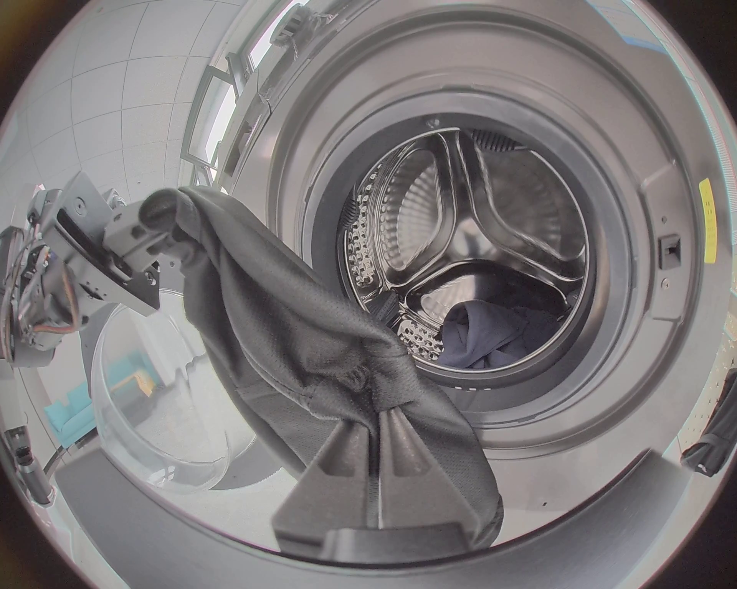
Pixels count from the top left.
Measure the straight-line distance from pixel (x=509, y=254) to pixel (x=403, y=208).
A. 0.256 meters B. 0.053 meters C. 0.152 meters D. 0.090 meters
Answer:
A
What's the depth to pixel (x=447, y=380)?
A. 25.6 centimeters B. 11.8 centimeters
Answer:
A
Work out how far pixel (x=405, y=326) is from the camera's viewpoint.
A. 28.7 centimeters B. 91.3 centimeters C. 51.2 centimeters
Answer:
C
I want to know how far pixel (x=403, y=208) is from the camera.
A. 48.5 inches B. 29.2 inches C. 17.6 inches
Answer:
C
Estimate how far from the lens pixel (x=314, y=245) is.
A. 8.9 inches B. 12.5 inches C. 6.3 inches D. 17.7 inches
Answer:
A
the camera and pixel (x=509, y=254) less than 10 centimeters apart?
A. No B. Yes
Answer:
A
